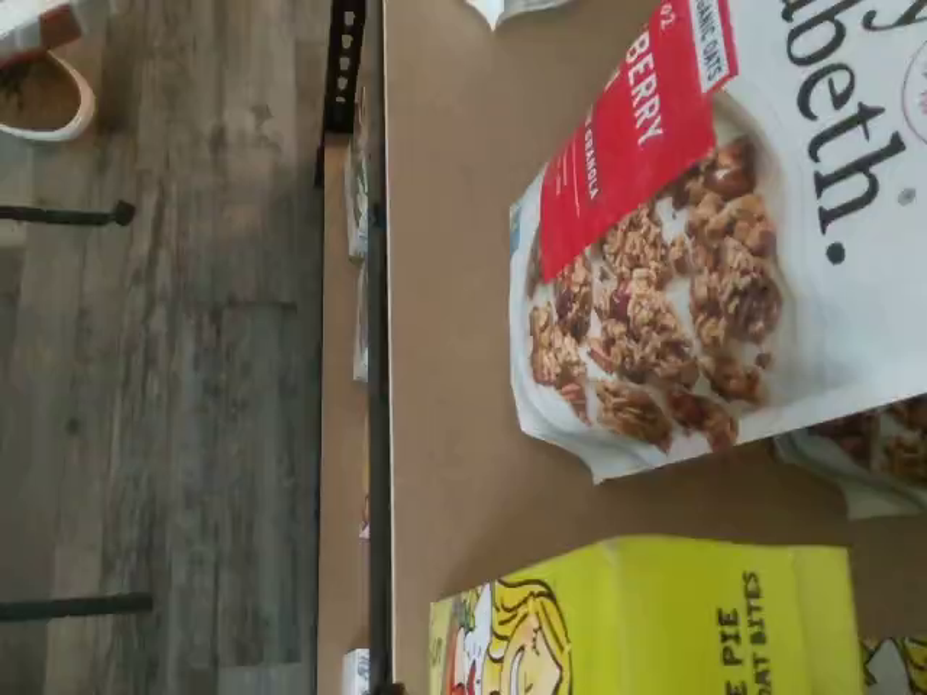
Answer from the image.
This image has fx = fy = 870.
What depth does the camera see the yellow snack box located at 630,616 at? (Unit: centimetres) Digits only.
15.2
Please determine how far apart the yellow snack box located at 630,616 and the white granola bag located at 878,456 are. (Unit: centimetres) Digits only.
18.3
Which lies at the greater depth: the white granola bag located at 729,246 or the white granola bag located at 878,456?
white granola bag located at 878,456
